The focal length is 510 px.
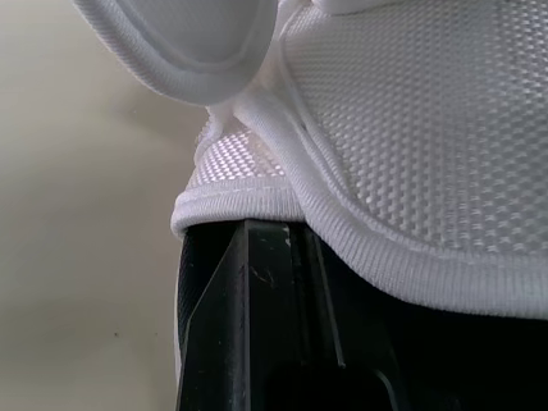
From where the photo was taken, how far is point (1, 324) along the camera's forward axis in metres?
0.115

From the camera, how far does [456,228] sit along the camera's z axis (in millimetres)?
65

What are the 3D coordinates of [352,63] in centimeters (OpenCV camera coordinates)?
(1.3, -2.4, 8.6)

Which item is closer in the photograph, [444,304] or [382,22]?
[444,304]

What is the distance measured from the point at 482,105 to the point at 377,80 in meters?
0.017

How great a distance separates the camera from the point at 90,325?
114 millimetres

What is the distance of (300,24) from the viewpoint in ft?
0.311

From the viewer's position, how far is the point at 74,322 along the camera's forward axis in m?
0.115

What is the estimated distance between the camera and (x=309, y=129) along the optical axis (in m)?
0.079

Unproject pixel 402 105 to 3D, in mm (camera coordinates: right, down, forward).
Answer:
(19, -15, 77)

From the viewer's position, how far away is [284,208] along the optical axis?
2.98 inches

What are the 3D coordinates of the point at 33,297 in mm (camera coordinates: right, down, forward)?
(-58, 22, 120)

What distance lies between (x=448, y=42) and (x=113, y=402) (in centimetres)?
9.3

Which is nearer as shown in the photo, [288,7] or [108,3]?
[108,3]

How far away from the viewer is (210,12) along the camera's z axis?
0.082 meters

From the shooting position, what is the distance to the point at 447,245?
0.065 m

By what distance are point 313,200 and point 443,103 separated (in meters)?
0.025

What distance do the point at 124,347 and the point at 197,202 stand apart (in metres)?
0.046

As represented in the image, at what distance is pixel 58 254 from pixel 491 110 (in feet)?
0.349

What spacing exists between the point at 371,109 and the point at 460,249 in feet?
0.086

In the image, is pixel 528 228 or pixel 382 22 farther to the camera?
pixel 382 22
